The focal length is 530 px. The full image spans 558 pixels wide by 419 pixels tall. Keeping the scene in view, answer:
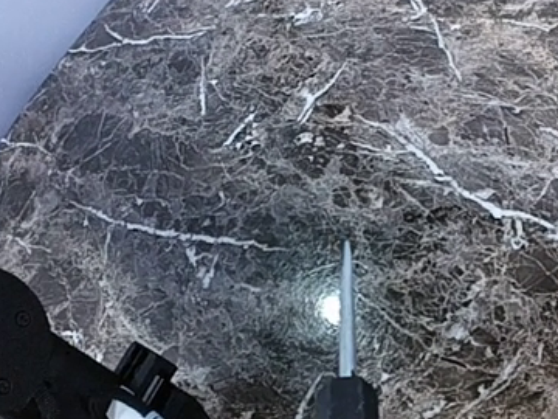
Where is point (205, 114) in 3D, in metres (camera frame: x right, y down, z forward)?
(-0.071, -0.091, 0.503)

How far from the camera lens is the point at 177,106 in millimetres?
531

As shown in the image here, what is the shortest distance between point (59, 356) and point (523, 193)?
0.971 ft

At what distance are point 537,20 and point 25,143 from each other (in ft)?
2.03

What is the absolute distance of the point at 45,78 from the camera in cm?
77.1

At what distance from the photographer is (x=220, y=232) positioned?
42.3cm

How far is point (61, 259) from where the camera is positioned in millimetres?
505

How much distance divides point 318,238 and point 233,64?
23.3cm

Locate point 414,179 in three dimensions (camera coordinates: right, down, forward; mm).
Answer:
(95, -22, 366)

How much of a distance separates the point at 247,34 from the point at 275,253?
0.863ft

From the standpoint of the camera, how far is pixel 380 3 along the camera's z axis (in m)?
0.47

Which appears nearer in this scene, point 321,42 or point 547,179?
point 547,179

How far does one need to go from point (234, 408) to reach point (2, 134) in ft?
2.03

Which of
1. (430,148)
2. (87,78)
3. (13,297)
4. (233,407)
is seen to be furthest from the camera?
(87,78)

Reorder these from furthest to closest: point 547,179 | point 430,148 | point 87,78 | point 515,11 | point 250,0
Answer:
point 87,78, point 250,0, point 515,11, point 430,148, point 547,179

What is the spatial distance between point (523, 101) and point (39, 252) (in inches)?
18.95

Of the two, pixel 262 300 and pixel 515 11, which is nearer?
pixel 262 300

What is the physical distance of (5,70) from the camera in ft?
2.35

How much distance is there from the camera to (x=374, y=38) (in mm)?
453

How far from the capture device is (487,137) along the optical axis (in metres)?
0.35

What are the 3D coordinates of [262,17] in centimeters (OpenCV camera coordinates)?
(-2.0, -20.3, 54.2)

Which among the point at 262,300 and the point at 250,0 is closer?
the point at 262,300

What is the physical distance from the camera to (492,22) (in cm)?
40.3
